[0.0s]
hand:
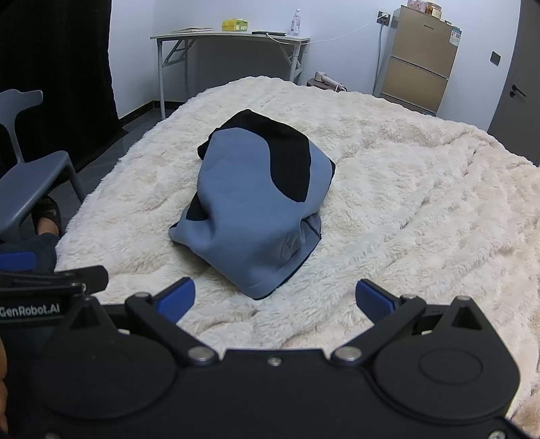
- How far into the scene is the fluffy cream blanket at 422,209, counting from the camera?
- Roughly 44.7cm.
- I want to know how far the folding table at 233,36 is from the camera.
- Roughly 110.6cm.
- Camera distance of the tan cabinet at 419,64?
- Roughly 101.4cm.
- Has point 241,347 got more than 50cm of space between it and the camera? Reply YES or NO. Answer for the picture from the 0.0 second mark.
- NO.
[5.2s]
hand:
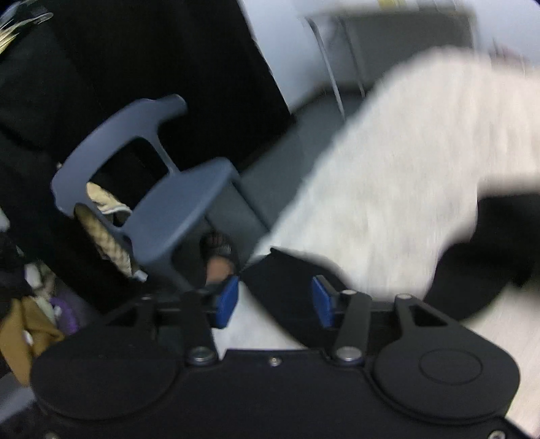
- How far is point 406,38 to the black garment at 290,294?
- Roughly 170.0cm.
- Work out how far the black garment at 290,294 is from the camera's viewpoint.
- Roughly 26.2cm.
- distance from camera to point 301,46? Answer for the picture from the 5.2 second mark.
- Roughly 164.5cm.
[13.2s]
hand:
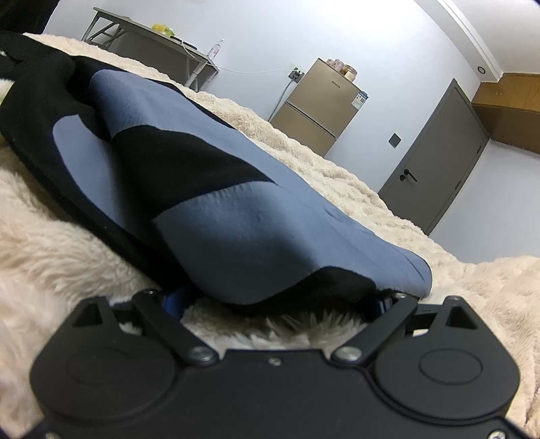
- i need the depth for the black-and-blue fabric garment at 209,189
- Roughly 11.5cm.
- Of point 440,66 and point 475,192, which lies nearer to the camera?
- Point 440,66.
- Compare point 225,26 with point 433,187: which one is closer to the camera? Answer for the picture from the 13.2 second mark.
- Point 225,26.
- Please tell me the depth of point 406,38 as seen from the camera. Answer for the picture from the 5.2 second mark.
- Roughly 111.3cm.
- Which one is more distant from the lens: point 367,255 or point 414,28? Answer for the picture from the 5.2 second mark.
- Point 414,28.
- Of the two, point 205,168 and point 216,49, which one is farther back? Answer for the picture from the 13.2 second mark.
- Point 216,49.
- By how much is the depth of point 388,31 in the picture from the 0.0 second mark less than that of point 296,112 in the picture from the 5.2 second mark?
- 65.1cm.
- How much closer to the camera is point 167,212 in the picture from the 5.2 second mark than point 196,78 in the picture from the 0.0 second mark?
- 106.0cm.
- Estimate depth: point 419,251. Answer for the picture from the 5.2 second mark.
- Roughly 25.5cm.
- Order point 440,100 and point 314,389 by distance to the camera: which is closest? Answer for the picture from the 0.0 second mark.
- Point 314,389.
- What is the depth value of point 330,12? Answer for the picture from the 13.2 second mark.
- Roughly 137.0cm.
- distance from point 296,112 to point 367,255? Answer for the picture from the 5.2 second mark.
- Roughly 181.6cm.
